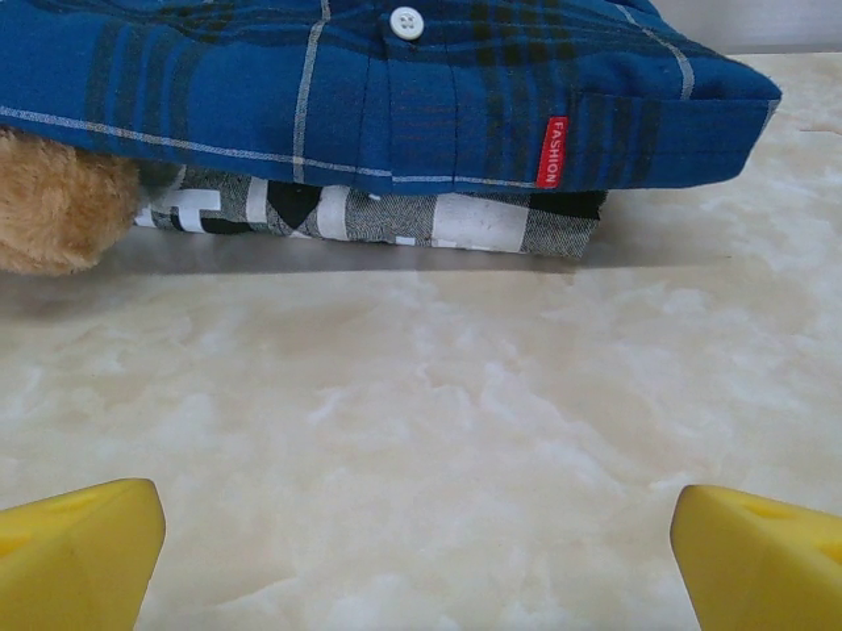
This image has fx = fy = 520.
Q: If the camera turned away from the red FASHION tag seen at (554, 151) by mistake, from which edge of the view would the red FASHION tag seen at (554, 151) leave, left or right?
A: right
Q: If the gripper's lateral error is its position minus the red FASHION tag seen at (554, 151)'s, with rightward positive in the camera view, is that error negative or positive?
A: negative
